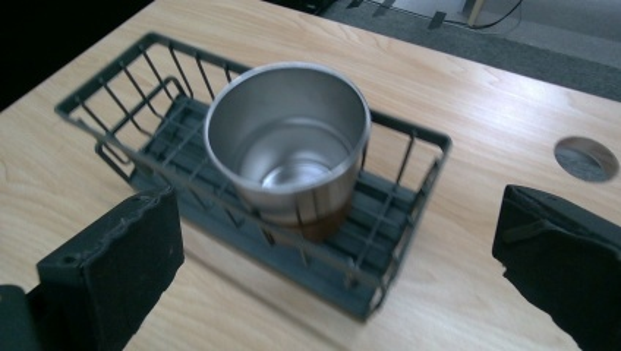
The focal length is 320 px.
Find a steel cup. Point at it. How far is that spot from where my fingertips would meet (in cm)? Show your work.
Where the fingertips would meet: at (335, 193), depth: about 11.2 cm
Steel cup: at (289, 146), depth: about 21.3 cm
Ahead = object depth - fingertip depth = 21.3 - 11.2 = 10.1 cm
Right of the fingertips: about -2.3 cm
Down from the fingertips: about -2.5 cm
Distance = sqrt(ahead^2 + right^2 + down^2) = sqrt(10.1^2 + (-2.3)^2 + (-2.5)^2) = 10.7 cm
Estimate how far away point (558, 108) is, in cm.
30.7
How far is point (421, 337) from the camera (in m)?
0.213
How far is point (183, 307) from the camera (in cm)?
23.4
